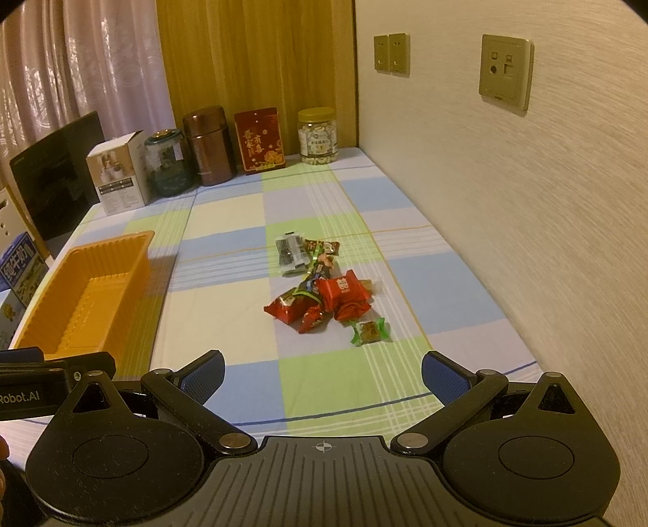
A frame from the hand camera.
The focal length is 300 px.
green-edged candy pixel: (369,331)
